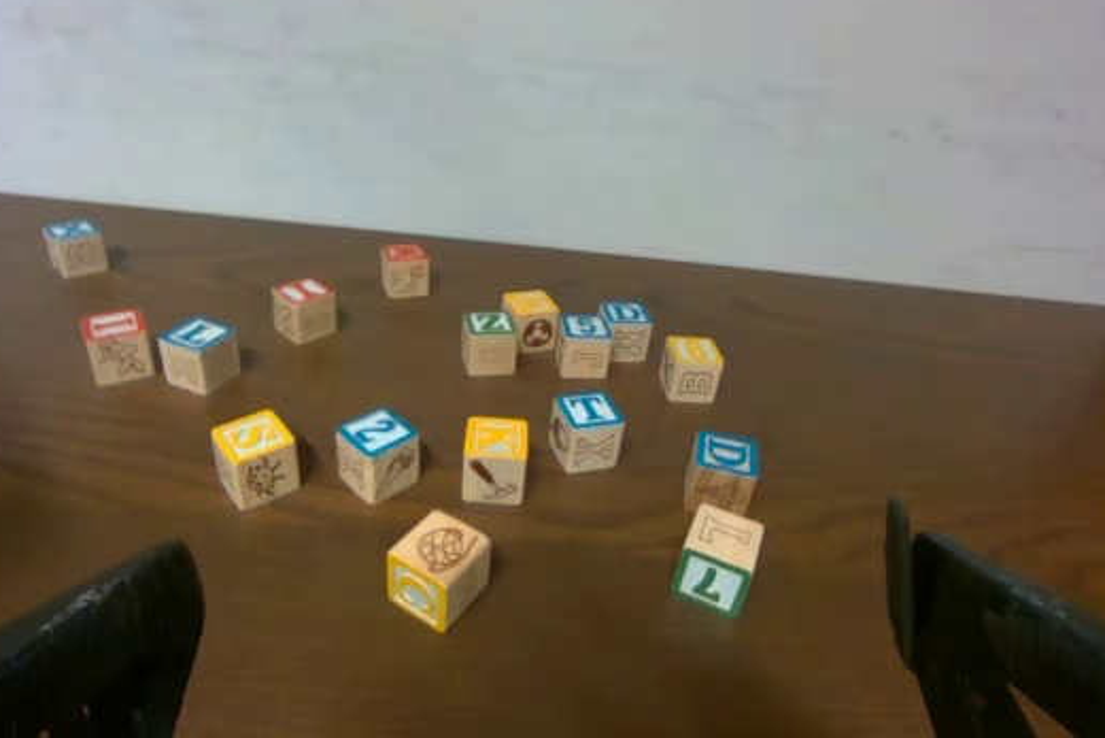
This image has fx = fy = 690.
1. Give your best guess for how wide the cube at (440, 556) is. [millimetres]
37mm
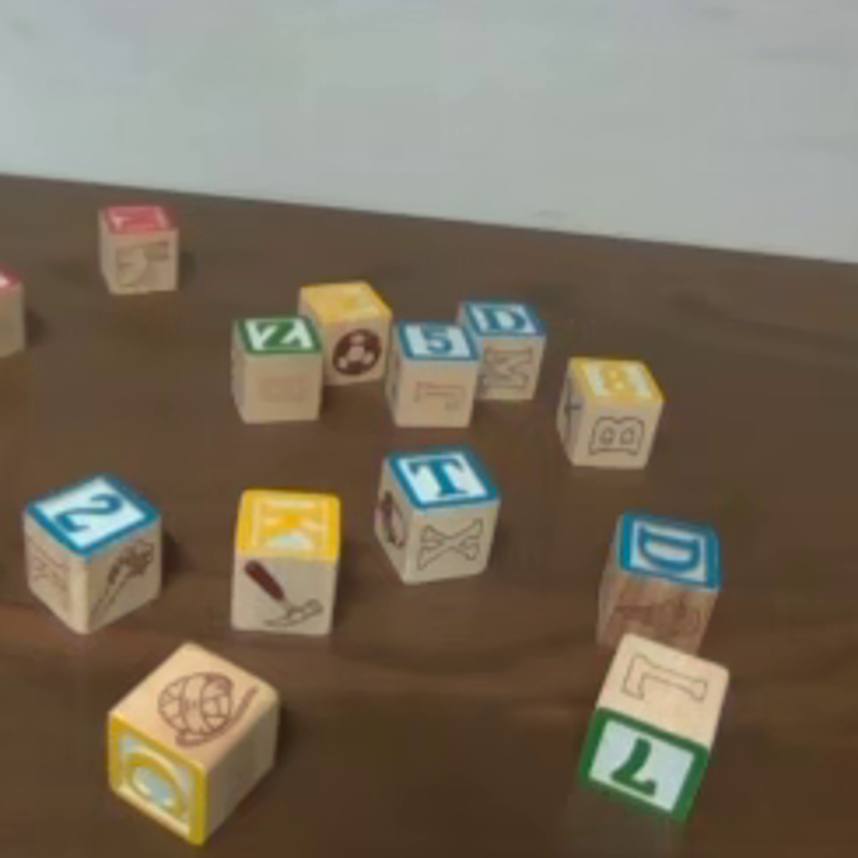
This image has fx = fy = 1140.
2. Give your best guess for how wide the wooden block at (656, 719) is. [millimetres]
29mm
